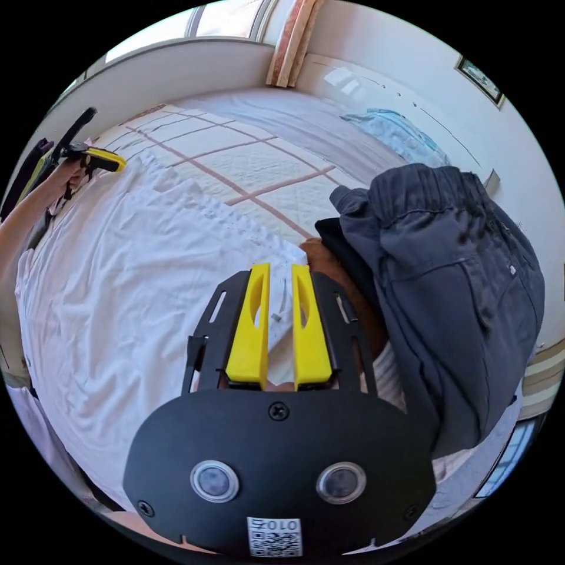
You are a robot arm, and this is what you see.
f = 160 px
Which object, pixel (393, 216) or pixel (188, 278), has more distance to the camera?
pixel (188, 278)

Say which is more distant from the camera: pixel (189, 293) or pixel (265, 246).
pixel (265, 246)

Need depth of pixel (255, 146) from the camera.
0.284 m

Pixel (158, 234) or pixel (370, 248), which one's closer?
pixel (370, 248)

